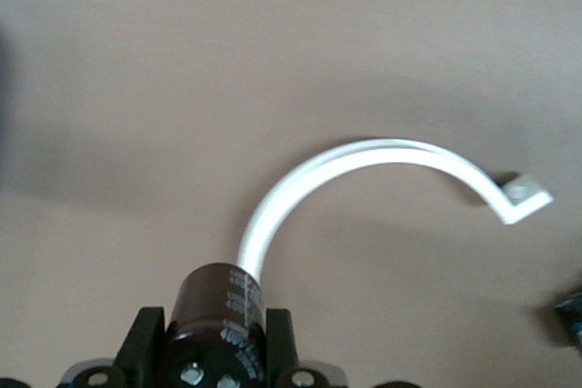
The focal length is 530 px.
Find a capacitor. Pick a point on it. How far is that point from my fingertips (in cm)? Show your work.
Where the fingertips would meet: pixel (213, 358), depth ~ 16.4 cm
Capacitor: pixel (209, 377), depth ~ 14.0 cm
Ahead = object depth - fingertip depth = 14.0 - 16.4 = -2.4 cm
Right of the fingertips ~ 0.1 cm
Down from the fingertips ~ -0.4 cm
Straight-line distance = sqrt(ahead**2 + right**2 + down**2) = sqrt((-2.4)**2 + 0.1**2 + (-0.4)**2) = 2.4 cm
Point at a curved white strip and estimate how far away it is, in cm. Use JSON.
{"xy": [521, 195], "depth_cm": 27.6}
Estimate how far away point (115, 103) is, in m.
0.285
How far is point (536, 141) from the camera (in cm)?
28.7
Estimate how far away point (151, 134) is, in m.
0.289
